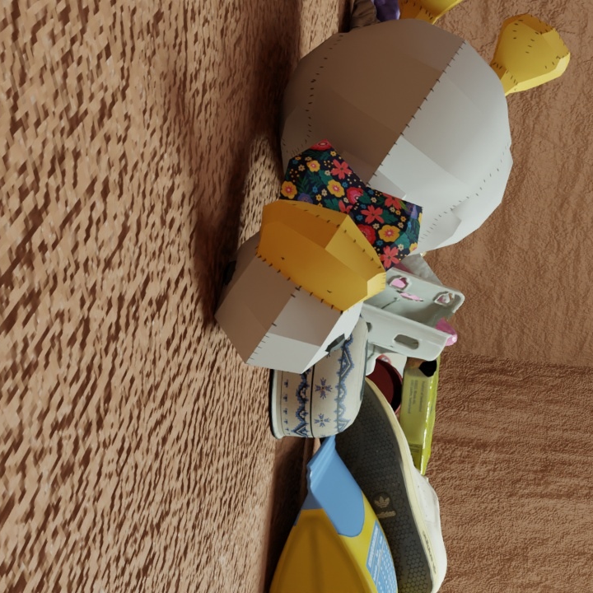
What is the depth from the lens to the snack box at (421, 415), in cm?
90.8
